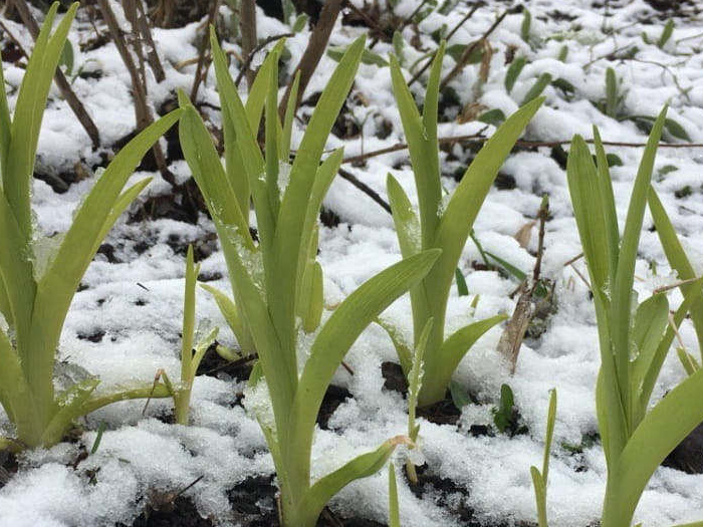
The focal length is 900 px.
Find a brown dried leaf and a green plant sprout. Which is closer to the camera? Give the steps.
Brown dried leaf: pixel (515, 330), depth ≈ 52.5 cm
Green plant sprout: pixel (632, 398), depth ≈ 34.9 cm
Compare the depths: 34.9 < 52.5
Closer: green plant sprout
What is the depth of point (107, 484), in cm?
41.2
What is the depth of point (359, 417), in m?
0.493
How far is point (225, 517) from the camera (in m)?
0.418
